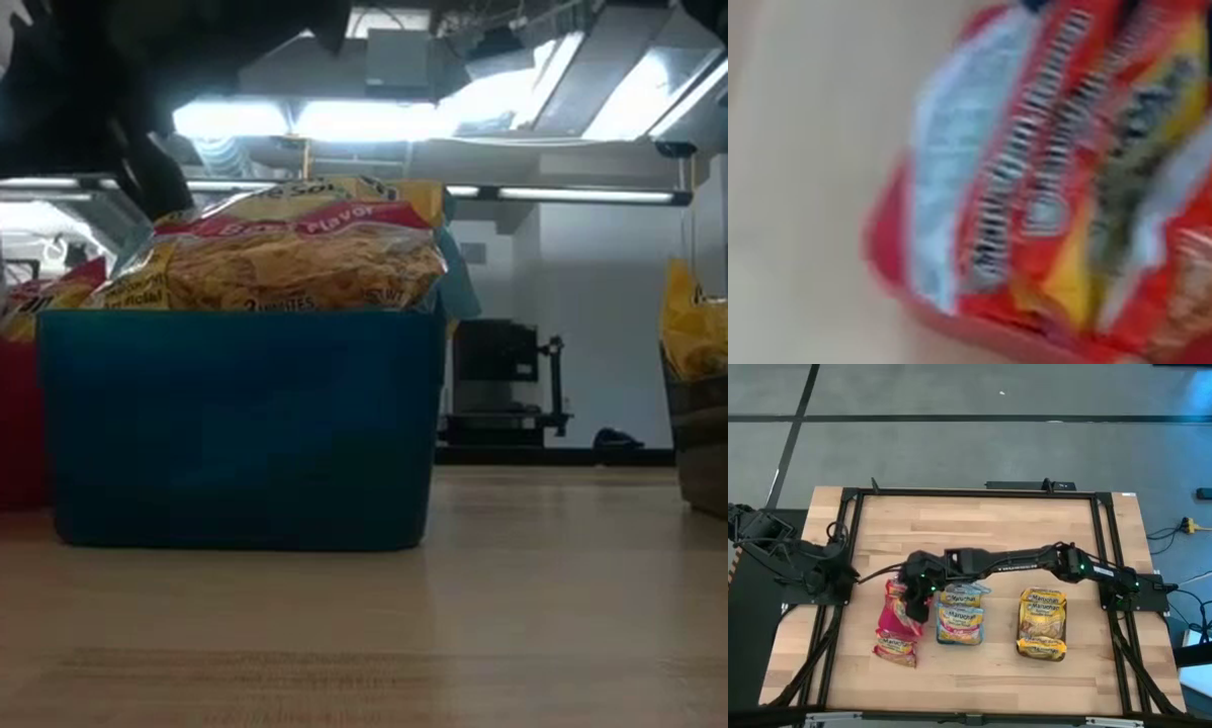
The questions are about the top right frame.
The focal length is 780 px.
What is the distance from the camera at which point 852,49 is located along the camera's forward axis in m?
0.389

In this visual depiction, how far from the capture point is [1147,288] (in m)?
0.238

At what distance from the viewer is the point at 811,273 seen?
1.116 ft

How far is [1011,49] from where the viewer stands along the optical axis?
269mm

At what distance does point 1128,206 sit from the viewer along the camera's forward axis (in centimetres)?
26.4

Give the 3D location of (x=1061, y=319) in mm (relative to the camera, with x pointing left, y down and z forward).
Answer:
(-28, 42, 237)

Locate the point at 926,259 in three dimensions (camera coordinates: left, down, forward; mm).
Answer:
(13, 25, 251)

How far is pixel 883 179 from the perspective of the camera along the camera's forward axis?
0.359 meters

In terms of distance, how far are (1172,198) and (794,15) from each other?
8.92 inches

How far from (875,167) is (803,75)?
56 millimetres

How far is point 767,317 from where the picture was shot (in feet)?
1.089

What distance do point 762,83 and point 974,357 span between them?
0.158m

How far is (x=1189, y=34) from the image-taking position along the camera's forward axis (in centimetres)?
27.8

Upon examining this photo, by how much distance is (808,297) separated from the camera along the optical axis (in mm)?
335

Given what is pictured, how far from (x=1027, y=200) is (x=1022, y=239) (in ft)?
0.041

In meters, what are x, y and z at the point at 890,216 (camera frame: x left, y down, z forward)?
(0.026, 0.012, 0.276)

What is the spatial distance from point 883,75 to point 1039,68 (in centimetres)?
14.3
